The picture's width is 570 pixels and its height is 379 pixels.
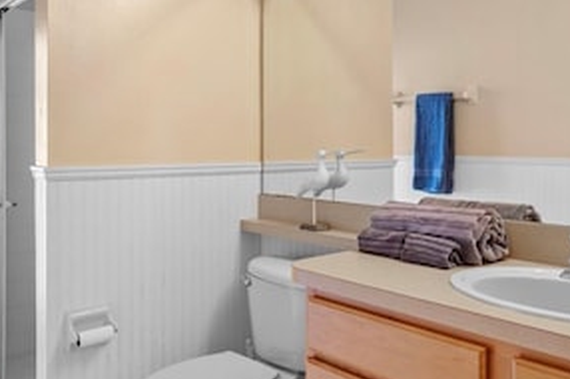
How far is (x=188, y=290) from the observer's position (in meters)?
2.34

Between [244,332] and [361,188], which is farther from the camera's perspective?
[244,332]

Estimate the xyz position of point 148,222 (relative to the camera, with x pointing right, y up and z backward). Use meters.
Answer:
(-0.52, -0.12, -2.20)

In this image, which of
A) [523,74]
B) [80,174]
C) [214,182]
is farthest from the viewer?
[214,182]

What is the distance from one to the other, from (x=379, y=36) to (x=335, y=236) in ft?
2.36

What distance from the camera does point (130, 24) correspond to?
2.10m

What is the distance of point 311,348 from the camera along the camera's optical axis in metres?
1.59

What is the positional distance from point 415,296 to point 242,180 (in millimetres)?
1280

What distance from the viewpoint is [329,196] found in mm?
2270

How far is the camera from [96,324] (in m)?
2.07

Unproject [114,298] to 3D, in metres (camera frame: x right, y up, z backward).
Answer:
(-0.62, -0.39, -2.13)

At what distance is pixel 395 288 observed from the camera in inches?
54.3

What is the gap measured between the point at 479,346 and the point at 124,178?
54.0 inches

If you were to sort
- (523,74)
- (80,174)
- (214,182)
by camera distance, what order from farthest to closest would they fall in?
1. (214,182)
2. (80,174)
3. (523,74)

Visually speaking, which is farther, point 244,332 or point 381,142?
point 244,332

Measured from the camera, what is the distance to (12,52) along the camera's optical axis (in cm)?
266

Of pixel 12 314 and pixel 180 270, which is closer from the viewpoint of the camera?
pixel 180 270

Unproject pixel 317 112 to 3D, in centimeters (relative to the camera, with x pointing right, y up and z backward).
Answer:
(13, 31, -231)

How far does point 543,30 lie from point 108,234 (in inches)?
60.9

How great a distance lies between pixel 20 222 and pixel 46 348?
3.05 ft

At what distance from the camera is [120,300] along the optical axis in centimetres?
215

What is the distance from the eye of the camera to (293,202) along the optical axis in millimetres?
2405

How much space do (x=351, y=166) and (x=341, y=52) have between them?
43 cm
